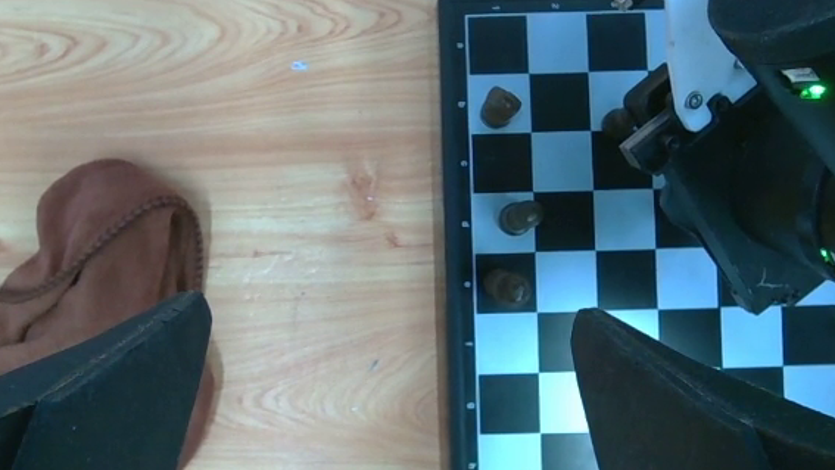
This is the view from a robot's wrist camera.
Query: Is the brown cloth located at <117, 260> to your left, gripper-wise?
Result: yep
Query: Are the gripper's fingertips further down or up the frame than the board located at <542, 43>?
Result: down
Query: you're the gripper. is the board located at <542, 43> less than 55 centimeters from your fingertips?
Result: yep
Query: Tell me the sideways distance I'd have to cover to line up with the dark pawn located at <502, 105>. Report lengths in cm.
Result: right by 5.1 centimeters
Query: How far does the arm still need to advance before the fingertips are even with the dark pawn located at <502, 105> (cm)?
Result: 16.3 centimeters
